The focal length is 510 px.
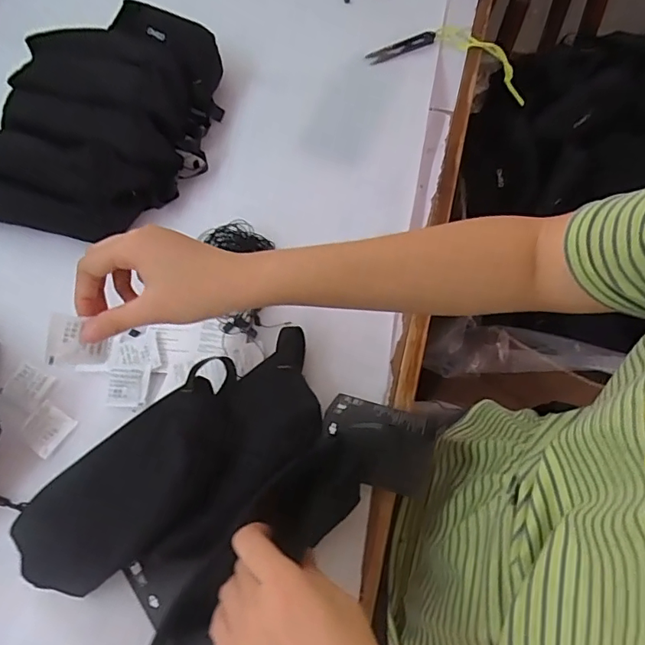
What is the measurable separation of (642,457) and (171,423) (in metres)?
0.33

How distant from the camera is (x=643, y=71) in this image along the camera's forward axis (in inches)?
30.29

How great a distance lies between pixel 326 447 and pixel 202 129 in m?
0.40

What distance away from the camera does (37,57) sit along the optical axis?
542 mm

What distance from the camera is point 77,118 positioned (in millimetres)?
508

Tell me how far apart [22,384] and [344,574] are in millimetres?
336

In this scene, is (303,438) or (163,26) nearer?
(303,438)

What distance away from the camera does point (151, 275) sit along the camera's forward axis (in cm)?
32.9

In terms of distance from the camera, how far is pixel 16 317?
50.4cm

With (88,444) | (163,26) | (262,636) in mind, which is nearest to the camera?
(262,636)

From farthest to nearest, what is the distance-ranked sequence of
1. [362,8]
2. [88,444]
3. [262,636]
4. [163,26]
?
[362,8], [163,26], [88,444], [262,636]

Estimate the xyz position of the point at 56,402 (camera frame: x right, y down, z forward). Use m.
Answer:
(-0.243, 0.073, 0.461)

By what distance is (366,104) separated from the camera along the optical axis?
59.8 centimetres

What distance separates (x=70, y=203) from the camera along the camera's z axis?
51.0 centimetres

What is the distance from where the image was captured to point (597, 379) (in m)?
0.64

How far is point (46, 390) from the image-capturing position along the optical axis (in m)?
0.47

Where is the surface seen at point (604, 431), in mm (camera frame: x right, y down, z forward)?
(155, 61, 282)

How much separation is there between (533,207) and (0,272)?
722mm

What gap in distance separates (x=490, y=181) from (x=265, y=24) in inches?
16.57

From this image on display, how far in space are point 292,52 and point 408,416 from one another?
24.97 inches

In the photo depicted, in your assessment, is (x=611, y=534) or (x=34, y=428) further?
(x=34, y=428)

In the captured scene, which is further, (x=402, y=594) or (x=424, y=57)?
(x=424, y=57)

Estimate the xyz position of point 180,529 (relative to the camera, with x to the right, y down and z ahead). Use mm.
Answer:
(-106, 154, 376)
